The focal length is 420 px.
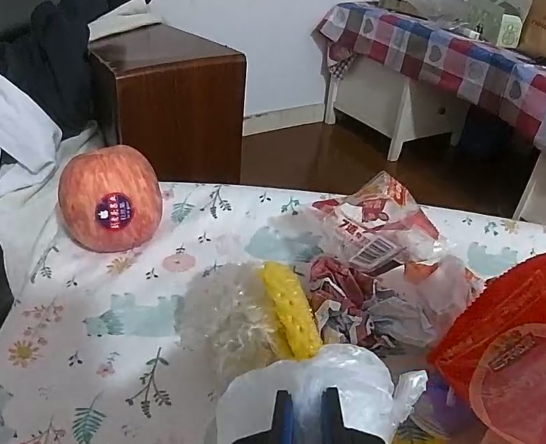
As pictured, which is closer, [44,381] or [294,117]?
[44,381]

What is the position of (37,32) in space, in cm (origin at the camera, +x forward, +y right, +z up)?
(61.7, -42.5, 36.1)

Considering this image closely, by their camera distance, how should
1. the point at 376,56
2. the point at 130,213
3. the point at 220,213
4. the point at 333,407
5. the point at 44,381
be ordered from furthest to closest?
the point at 376,56
the point at 220,213
the point at 130,213
the point at 44,381
the point at 333,407

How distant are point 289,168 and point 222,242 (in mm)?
1123

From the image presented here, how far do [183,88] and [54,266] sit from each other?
312 mm

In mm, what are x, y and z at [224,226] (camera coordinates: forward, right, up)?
(332, -38, -3)

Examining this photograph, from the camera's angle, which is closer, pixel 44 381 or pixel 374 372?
pixel 374 372

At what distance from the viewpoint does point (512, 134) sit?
1593mm

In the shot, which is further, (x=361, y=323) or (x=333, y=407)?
(x=361, y=323)

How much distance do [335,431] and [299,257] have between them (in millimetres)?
222

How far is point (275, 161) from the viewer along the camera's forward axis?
1.46 metres

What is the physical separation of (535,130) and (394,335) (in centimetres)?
104.0

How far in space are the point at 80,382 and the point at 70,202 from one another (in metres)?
0.12

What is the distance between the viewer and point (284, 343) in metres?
0.20

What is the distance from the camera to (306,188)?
132.9 centimetres

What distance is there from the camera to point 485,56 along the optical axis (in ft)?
3.46

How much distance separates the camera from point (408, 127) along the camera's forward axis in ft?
4.86

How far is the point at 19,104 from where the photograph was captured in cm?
51.7

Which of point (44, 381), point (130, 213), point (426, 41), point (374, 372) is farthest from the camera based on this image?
point (426, 41)

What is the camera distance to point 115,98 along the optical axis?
479 mm

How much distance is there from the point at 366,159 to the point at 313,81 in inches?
16.11

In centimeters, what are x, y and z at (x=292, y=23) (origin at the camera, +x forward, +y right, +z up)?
(142.7, 5.8, 73.9)

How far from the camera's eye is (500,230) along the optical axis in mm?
346
